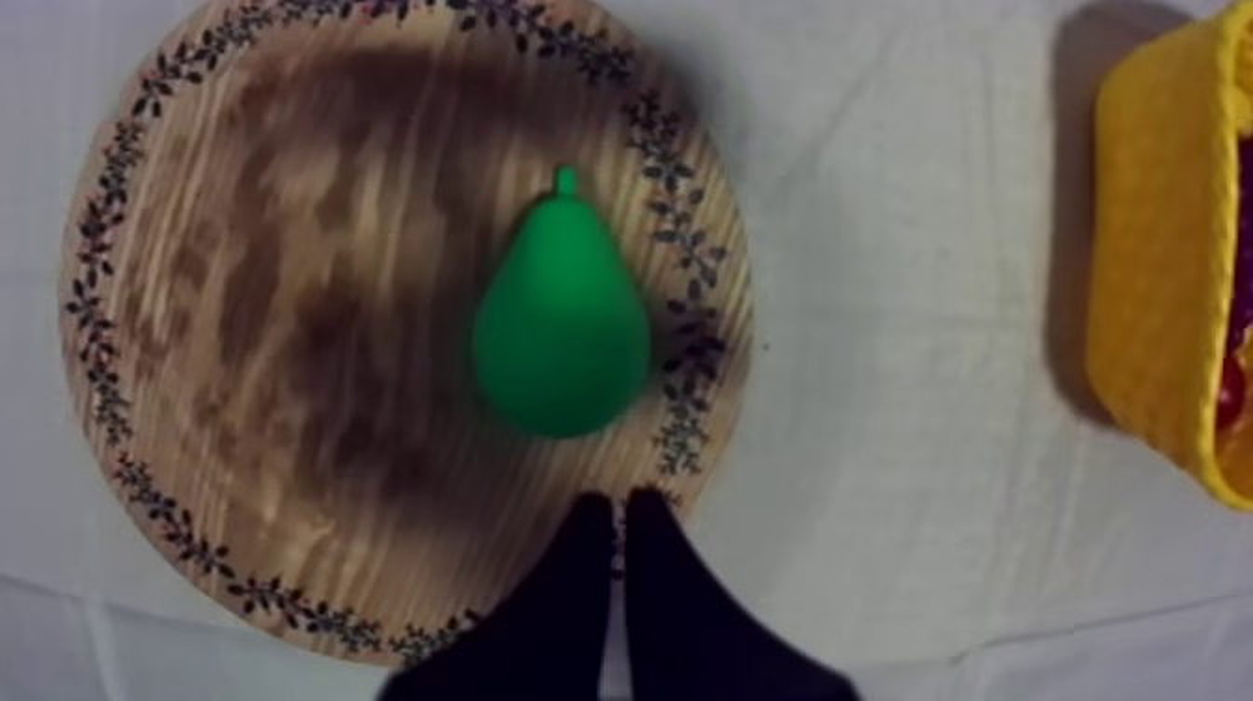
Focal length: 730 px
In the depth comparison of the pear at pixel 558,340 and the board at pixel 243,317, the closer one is the pear.
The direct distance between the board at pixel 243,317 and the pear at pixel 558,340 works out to fourteen centimetres.
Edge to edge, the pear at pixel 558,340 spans six centimetres.
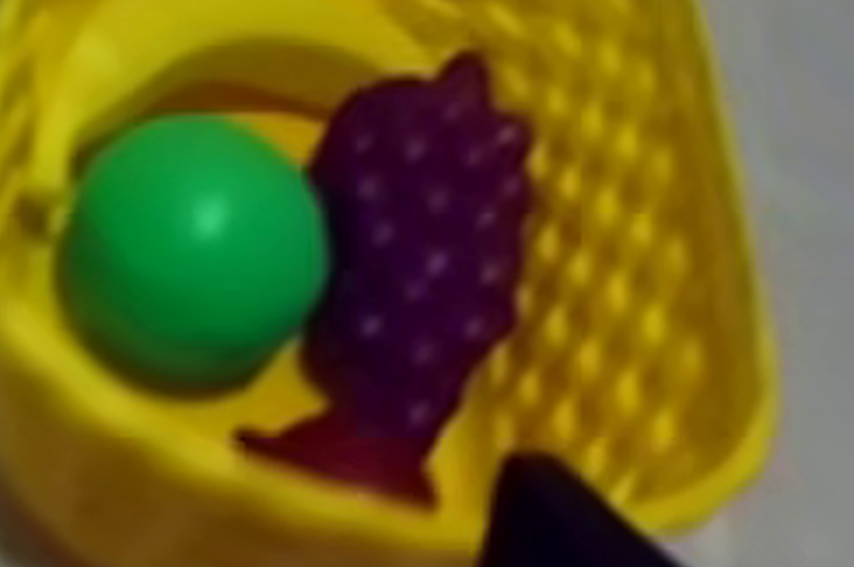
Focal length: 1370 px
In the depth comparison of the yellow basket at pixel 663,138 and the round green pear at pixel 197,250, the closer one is the round green pear.
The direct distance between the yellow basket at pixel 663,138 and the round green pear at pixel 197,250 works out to thirteen centimetres.
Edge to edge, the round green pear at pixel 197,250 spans six centimetres.
